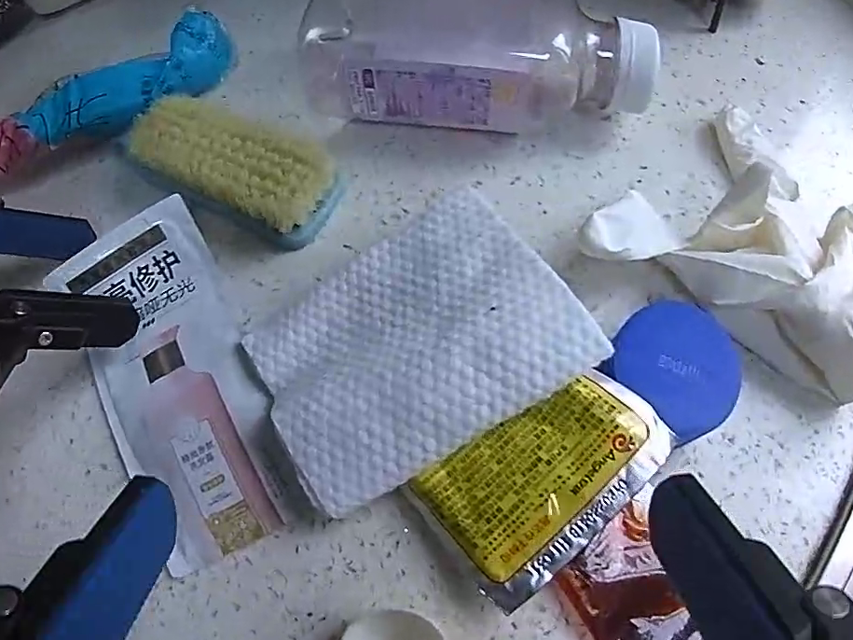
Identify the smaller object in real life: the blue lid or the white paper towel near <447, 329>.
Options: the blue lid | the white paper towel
the blue lid
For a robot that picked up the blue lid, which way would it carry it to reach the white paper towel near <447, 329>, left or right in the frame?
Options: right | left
left
